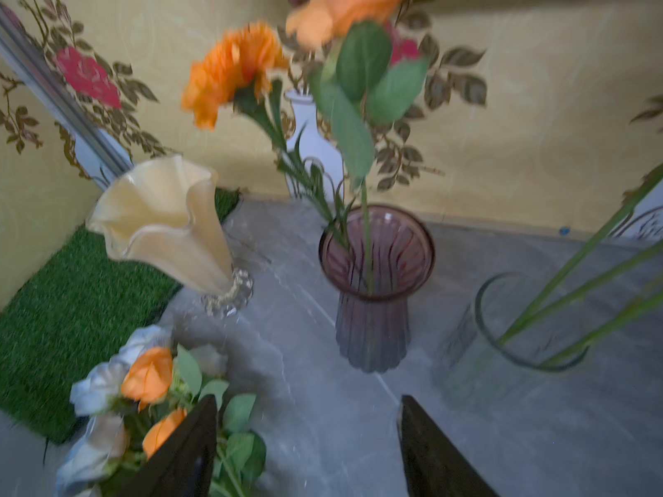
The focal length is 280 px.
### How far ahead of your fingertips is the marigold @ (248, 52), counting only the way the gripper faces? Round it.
Roughly 5 inches ahead of the tips.

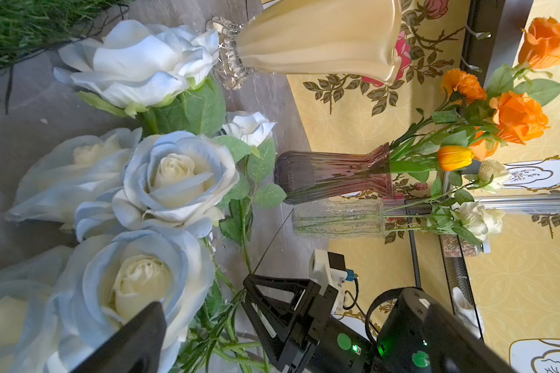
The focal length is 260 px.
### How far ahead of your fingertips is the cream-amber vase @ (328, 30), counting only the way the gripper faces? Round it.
Roughly 10 inches ahead of the tips.

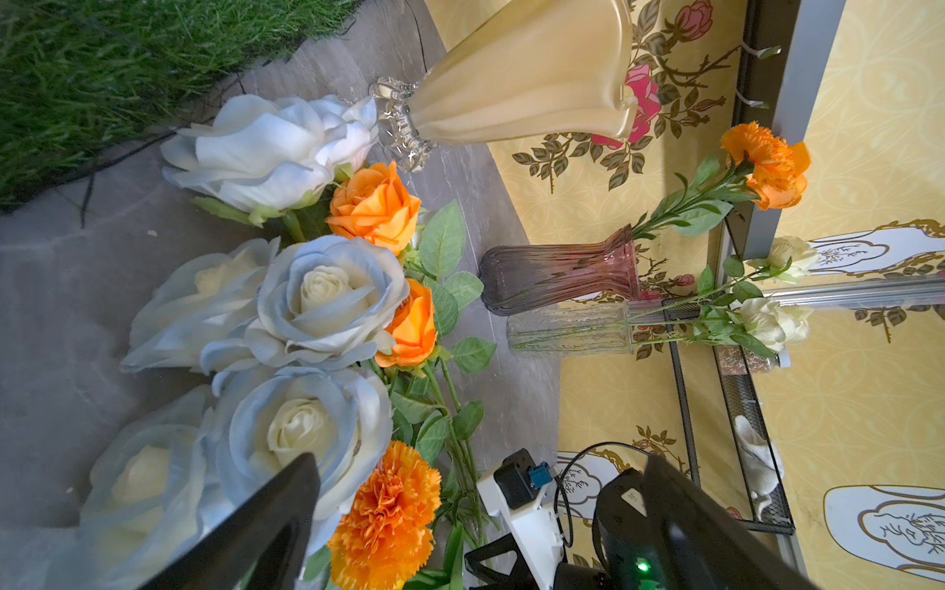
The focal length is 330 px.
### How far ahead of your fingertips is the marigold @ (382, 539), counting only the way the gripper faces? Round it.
Roughly 2 inches ahead of the tips.

